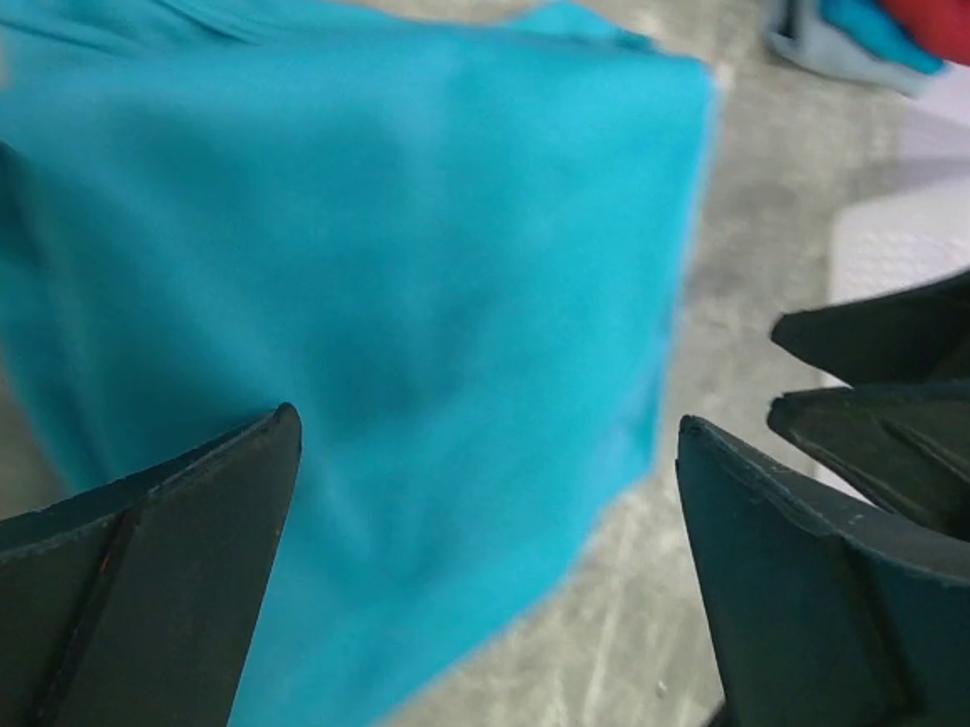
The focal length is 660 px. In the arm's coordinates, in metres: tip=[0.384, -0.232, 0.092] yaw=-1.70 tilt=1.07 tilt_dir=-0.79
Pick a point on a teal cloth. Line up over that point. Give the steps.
Teal cloth: pixel (411, 232)
Spot straight below the gripper: (351, 396)
Error right in the image ~ 0.013 m
Error up in the image ~ 0.046 m
Image right, in the arm's axes = (cos(yaw), sin(yaw)) = (cos(-1.70), sin(-1.70)) = (-0.129, -0.992)
Image up, in the arm's axes = (-sin(yaw), cos(yaw)) = (0.992, -0.129)
Move = error right * image right + error up * image up = 0.013 * (-0.129, -0.992) + 0.046 * (0.992, -0.129) = (0.044, -0.019) m
New position = tip + move = (0.384, -0.232) + (0.044, -0.019) = (0.428, -0.251) m
Distance to move = sqrt(0.044**2 + (-0.019)**2) = 0.048 m
Lined up before moving (within 0.02 m)? 0.048 >= 0.02, so no
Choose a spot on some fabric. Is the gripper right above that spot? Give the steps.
Fabric: pixel (944, 17)
Spot straight below the gripper: (351, 396)
Error right in the image ~ 0.374 m
Error up in the image ~ 0.192 m
Image right, in the arm's axes = (cos(yaw), sin(yaw)) = (cos(-1.70), sin(-1.70)) = (-0.129, -0.992)
Image up, in the arm's axes = (-sin(yaw), cos(yaw)) = (0.992, -0.129)
Move = error right * image right + error up * image up = 0.374 * (-0.129, -0.992) + 0.192 * (0.992, -0.129) = (0.142, -0.396) m
New position = tip + move = (0.384, -0.232) + (0.142, -0.396) = (0.526, -0.628) m
Distance to move = sqrt(0.142**2 + (-0.396)**2) = 0.421 m
Lined up (within 0.02 m)? 0.421 >= 0.02, so no
